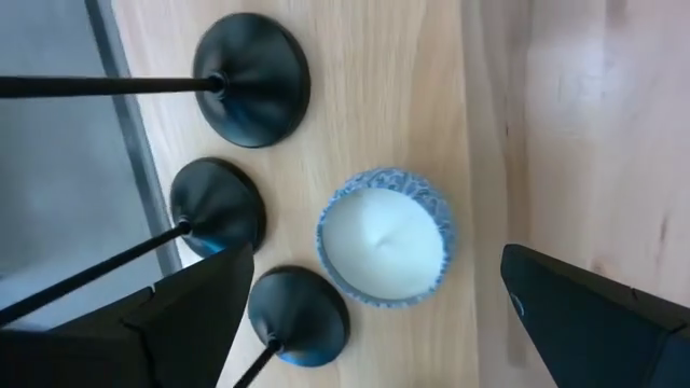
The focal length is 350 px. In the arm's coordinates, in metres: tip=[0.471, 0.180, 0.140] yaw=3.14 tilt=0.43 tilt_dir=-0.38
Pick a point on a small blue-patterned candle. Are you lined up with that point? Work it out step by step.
Small blue-patterned candle: at (384, 248)
Spot straight below the gripper: (408, 227)
Offset right in the picture ≈ -0.011 m
Offset up in the picture ≈ -0.011 m
Picture right, in the arm's axes = (cos(yaw), sin(yaw)) = (cos(3.14), sin(3.14)) = (-1.000, 0.002)
Picture up, in the arm's axes = (-sin(yaw), cos(yaw)) = (-0.002, -1.000)
Move = offset right · picture right + offset up · picture up = -0.011 · (-1.000, 0.002) + (-0.011) · (-0.002, -1.000) = (0.011, 0.011) m
New position = tip + move = (0.471, 0.180) + (0.011, 0.011) = (0.482, 0.191) m
Length of the move = √(0.011² + 0.011²) = 0.016 m
Lined up (within 0.02 m)? 0.016 < 0.02, so yes
